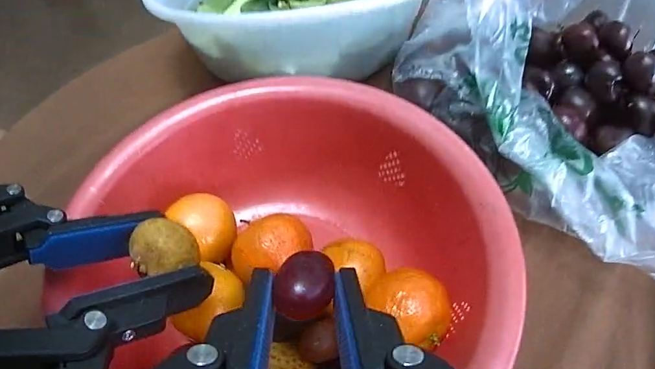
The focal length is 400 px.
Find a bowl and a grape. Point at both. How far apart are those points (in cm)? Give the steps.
Bowl: pixel (352, 38), depth ≈ 22.9 cm
Grape: pixel (306, 284), depth ≈ 11.4 cm
Difference across the image ≈ 12.0 cm
Depth difference = 22.9 − 11.4 = 11.5 cm
Straight-line distance = √(difference across the image² + depth difference²) = √(12.0² + 11.5²) = 16.6 cm
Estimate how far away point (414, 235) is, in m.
0.183
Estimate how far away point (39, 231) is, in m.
0.127
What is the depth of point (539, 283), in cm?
17.6
